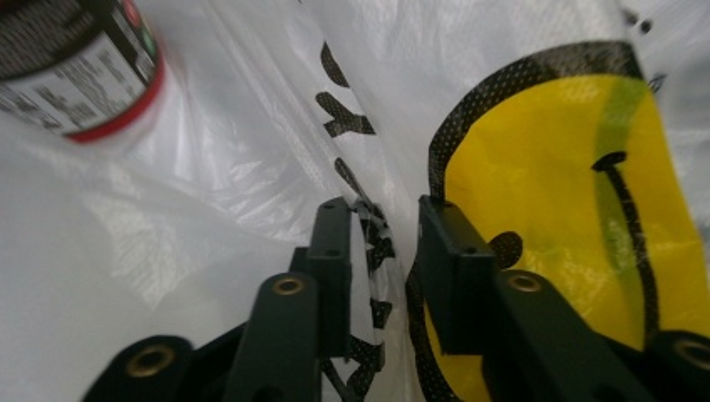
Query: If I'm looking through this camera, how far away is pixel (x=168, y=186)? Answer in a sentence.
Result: Its depth is about 0.141 metres.
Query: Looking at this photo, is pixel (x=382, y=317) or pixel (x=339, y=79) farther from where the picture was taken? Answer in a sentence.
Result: That would be pixel (x=339, y=79).
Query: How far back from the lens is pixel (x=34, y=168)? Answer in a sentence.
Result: Its depth is about 0.139 metres.
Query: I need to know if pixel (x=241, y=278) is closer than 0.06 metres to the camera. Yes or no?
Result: No.
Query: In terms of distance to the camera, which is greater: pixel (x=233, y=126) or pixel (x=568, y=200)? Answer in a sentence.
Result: Pixel (x=233, y=126) is farther.
